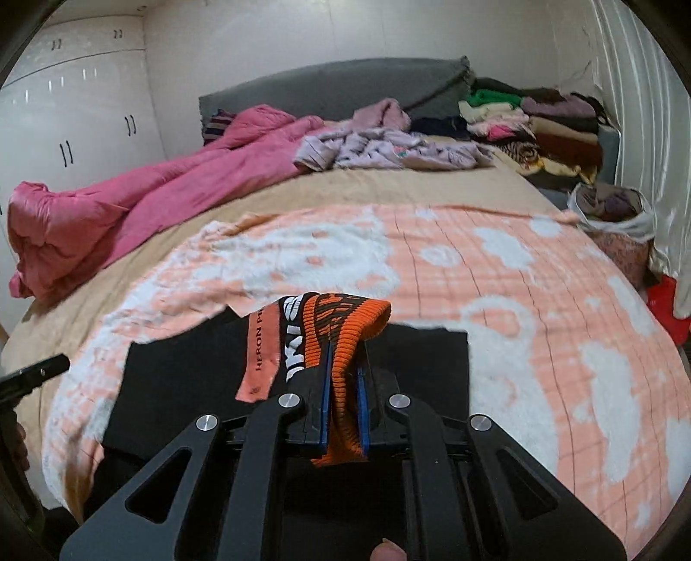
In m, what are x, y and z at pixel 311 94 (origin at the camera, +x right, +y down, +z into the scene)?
(-0.237, -1.382, 1.564)

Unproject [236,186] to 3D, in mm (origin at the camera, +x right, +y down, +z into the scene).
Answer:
(-355, -321, 783)

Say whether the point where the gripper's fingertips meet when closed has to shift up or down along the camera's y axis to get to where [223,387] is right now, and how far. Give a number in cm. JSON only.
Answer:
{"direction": "down", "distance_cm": 6.6}

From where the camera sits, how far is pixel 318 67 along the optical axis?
150.8 centimetres

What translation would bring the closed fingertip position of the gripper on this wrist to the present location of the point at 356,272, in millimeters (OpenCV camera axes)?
(17, -53, 248)

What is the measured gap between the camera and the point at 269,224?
55.9cm

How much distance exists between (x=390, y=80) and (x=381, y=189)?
1435 millimetres

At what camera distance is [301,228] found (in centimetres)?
49.9

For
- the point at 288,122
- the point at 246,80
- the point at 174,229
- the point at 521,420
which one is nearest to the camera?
the point at 521,420

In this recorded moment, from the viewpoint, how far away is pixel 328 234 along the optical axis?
1.538 feet

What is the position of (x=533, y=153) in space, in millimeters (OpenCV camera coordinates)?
(1037, -712, 1044)

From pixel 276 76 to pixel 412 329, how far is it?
220.7 centimetres

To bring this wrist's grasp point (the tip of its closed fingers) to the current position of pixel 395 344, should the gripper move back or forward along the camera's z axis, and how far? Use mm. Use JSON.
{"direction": "forward", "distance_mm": 120}

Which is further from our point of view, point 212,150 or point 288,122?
point 288,122

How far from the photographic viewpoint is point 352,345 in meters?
0.102

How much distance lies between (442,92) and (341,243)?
1.753 metres

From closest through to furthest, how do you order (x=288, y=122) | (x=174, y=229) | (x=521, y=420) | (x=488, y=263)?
(x=521, y=420) < (x=488, y=263) < (x=174, y=229) < (x=288, y=122)

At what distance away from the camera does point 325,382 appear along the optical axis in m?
0.087

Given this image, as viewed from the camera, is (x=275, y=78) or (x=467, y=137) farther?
(x=275, y=78)

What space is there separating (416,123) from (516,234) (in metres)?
1.432

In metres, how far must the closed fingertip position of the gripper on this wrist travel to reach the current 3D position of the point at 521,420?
0.184

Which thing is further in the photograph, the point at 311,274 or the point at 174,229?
the point at 174,229

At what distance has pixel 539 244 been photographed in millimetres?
391

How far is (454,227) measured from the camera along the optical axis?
0.467 m

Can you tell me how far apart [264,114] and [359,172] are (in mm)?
1103

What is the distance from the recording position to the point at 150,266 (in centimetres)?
52.1

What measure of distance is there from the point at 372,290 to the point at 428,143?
772mm
